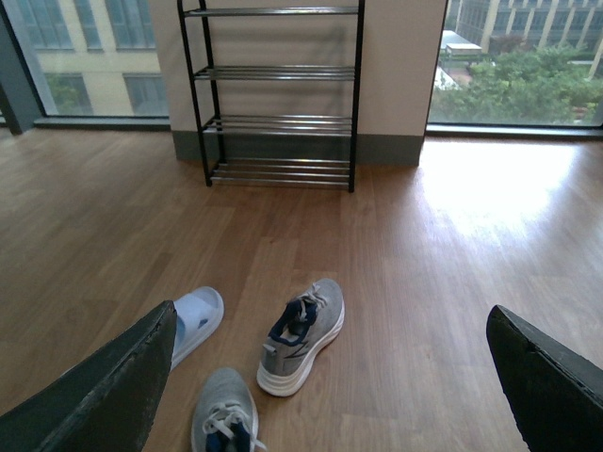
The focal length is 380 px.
The spot at (443, 427) — depth? (Unit: millimetres) 577 mm
How long would a straight line from the spot at (158, 148) to the spot at (562, 231) be? (Unit: millimetres) 1470 mm
Depth to the spot at (43, 222), please. (Unit: millimetres) 1087 mm
The spot at (443, 427) from the spot at (474, 96), distance? (Unit: millimetres) 1500 mm
How far does the camera sit from the spot at (562, 231)? (Unit: millimetres) 1021 mm
The spot at (474, 96) and the spot at (203, 124): which one is nearer to the camera? the spot at (203, 124)
Is the spot at (158, 148) nearer than 1100 mm to the camera or not? no
